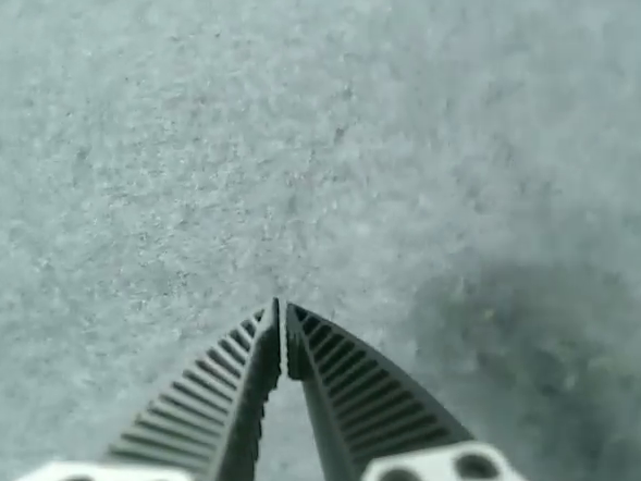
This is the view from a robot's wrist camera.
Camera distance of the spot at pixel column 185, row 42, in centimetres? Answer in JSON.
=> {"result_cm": 40.7}
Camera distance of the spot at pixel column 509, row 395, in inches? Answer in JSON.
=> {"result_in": 9.4}
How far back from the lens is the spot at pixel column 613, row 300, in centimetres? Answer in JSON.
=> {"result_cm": 25.0}
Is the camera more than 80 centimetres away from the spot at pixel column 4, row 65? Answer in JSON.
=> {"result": false}
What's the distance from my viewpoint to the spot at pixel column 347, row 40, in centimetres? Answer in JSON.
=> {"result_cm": 37.3}
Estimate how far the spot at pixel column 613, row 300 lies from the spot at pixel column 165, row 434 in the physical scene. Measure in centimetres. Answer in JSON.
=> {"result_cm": 24.0}
